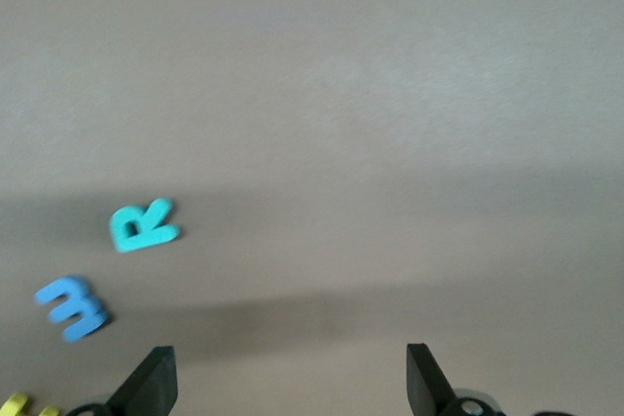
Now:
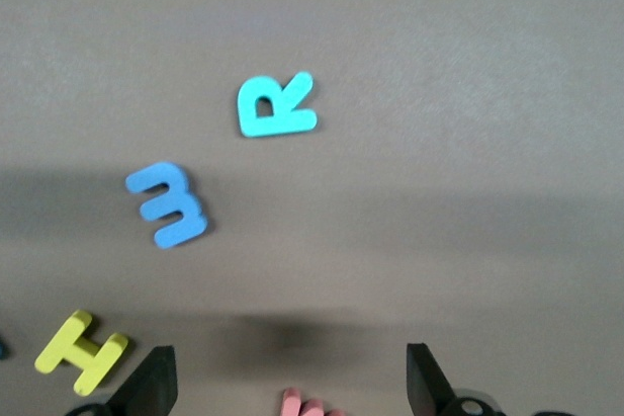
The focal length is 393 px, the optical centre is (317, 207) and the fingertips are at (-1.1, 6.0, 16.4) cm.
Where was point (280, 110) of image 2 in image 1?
[145, 230]
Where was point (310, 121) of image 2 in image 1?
[169, 235]
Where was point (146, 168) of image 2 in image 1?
[49, 285]
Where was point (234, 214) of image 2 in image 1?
[127, 306]
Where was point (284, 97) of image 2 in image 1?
[146, 219]
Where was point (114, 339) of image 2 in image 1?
[46, 412]
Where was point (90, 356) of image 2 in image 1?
out of view
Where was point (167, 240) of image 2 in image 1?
[73, 335]
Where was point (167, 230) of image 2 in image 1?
[72, 328]
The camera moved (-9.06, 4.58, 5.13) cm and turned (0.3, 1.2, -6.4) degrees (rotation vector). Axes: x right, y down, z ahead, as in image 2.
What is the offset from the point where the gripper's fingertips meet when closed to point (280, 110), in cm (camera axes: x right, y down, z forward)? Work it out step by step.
Same point in image 1: (145, 230)
Lens distortion: small
Corrected for the turn = (145, 230) rotated by (-0.3, -1.2, 6.4) degrees = (133, 212)
Disparity in x = 133 - 280 = -147 px
Pixels from centre = 133 - 317 = -184 px
Depth = (focal length × move right - pixels from centre × move ahead) / disparity = (393 × (-9.06) - (-184) × 5.13) / (-147) = (-3560.58 - (-943.92)) / (-147) = -2616.66 / (-147) = 17.8 cm
Right of the camera = (x - centre x) × depth / focal length = (280 - 317) × 17.8 / 393 = -1.7 cm
Down from the camera = (y - centre y) × depth / focal length = (110 - 207) × 17.8 / 393 = -4.4 cm
Offset = (right, down, depth) - fingertips = (-1.7, -4.4, 17.8) - (-1.1, 6.0, 16.4) = (-0.6, -10.4, 1.4) cm
Between the fingers? no
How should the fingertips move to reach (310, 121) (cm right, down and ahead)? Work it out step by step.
Same point in image 1: (169, 235)
Lens distortion: small
Corrected for the turn = (169, 235) rotated by (-0.3, -1.2, 6.4) degrees = (157, 220)
Disparity in x = 157 - 310 = -153 px
Pixels from centre = 157 - 317 = -160 px
Depth = (focal length × move right - pixels from centre × move ahead) / disparity = (393 × (-9.06) - (-160) × 5.13) / (-153) = (-3560.58 - (-820.8)) / (-153) = -2739.78 / (-153) = 17.9 cm
Right of the camera = (x - centre x) × depth / focal length = (310 - 317) × 17.9 / 393 = -0.3 cm
Down from the camera = (y - centre y) × depth / focal length = (121 - 207) × 17.9 / 393 = -3.9 cm
Offset = (right, down, depth) - fingertips = (-0.3, -3.9, 17.9) - (-1.1, 6.0, 16.4) = (0.8, -9.9, 1.5) cm
Between the fingers? no
